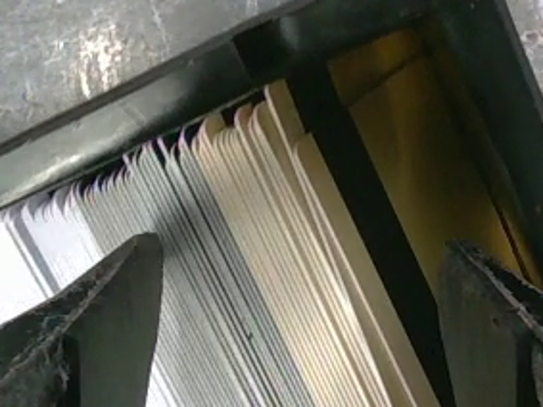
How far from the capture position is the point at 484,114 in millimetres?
109

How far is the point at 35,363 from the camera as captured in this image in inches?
3.48

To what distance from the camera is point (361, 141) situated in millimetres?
153

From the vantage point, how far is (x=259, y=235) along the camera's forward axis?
0.509ft

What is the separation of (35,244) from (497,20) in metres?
0.104

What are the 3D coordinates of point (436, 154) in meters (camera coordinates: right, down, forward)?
(0.035, -0.010, 0.158)

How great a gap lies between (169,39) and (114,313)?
95 millimetres

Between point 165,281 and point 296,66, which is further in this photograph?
point 165,281

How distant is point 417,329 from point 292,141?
0.050 meters

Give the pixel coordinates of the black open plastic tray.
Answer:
(83, 171)

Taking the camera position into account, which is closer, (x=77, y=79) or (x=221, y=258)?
(x=221, y=258)

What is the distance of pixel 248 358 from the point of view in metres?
0.163

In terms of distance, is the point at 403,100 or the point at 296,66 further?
the point at 403,100

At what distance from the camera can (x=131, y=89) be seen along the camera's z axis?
0.118 meters

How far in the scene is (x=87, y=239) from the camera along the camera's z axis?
0.158 meters

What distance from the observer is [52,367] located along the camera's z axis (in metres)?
0.090

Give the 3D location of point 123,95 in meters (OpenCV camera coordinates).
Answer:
(-0.023, -0.017, 0.119)

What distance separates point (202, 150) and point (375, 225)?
39 millimetres
